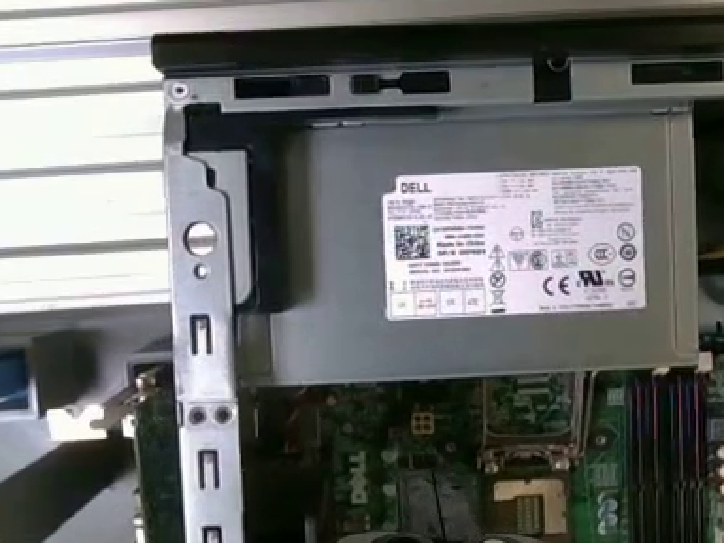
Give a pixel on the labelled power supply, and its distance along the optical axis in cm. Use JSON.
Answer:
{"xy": [493, 244], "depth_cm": 22.2}

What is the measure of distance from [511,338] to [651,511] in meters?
0.20

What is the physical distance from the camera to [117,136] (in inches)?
14.93

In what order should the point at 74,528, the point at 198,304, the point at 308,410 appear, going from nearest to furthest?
the point at 198,304
the point at 308,410
the point at 74,528

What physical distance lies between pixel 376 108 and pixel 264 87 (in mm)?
32

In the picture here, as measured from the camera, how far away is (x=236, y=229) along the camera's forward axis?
20.9cm

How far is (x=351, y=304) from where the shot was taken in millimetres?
223

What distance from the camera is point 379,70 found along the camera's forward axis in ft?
0.69

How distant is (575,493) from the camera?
0.37 meters

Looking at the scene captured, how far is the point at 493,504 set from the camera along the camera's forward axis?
0.36 meters

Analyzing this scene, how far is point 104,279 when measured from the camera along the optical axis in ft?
1.25

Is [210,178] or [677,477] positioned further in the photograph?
[677,477]

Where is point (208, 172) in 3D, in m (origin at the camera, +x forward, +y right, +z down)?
(0.208, -0.042, -0.027)

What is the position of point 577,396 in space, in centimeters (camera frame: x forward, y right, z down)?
(34.5, 10.1, 5.9)

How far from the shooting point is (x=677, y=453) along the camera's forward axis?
1.178ft

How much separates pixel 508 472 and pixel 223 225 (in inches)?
8.74

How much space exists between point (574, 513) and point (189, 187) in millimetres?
263

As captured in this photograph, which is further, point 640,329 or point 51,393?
point 51,393
